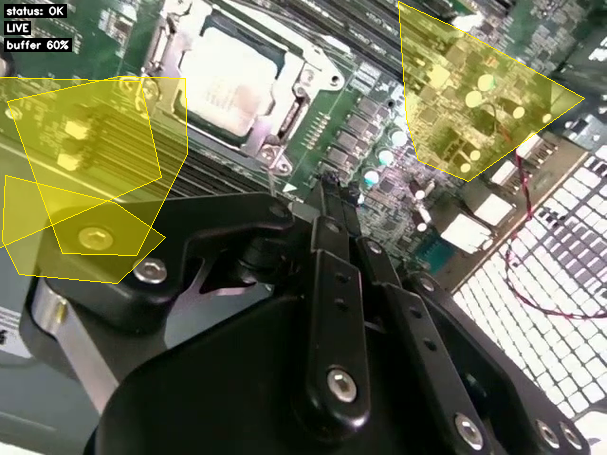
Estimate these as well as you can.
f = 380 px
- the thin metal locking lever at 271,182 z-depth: 22 cm.
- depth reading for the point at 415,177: 22 cm.
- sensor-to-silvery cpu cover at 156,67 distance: 19 cm.
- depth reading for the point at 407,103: 20 cm.
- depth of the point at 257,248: 11 cm.
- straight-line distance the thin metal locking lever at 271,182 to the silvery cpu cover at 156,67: 8 cm.
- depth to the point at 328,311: 8 cm.
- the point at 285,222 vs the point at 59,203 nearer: The point at 285,222.
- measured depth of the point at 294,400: 6 cm.
